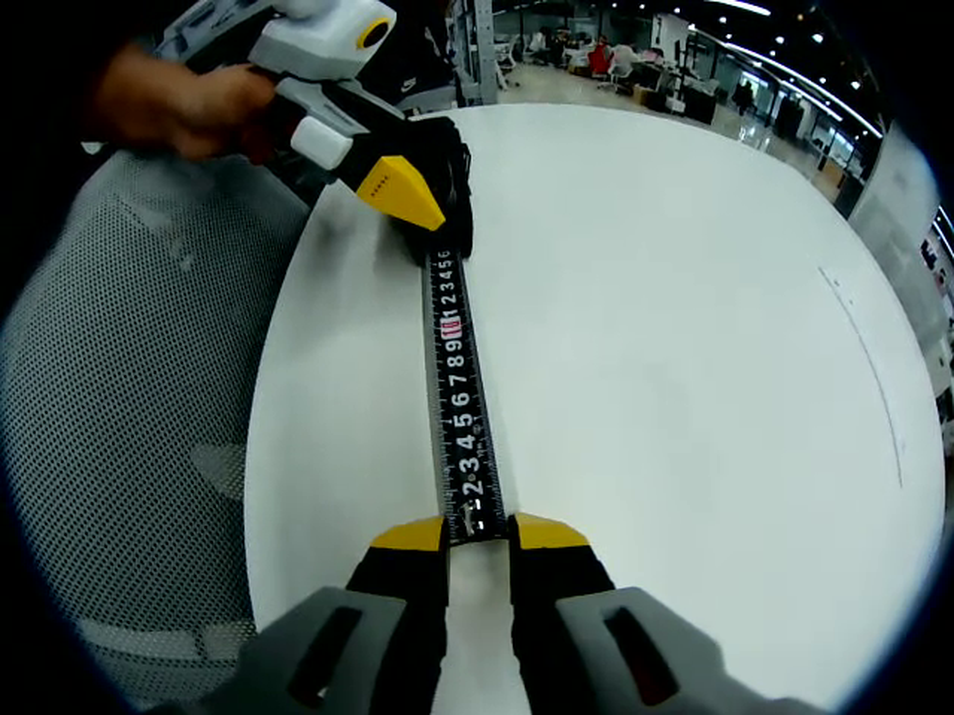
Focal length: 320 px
<question>Any idea how wide the tape measure is? [cm] Round it. Tell me briefly.</question>
<answer>In reality, the tape measure is 2 cm wide.</answer>
<question>Please tell me the depth of the tape measure as seen from the camera. [cm] Round it. Tell me briefly.</question>
<answer>The tape measure has a depth from the camera of 12 cm.</answer>
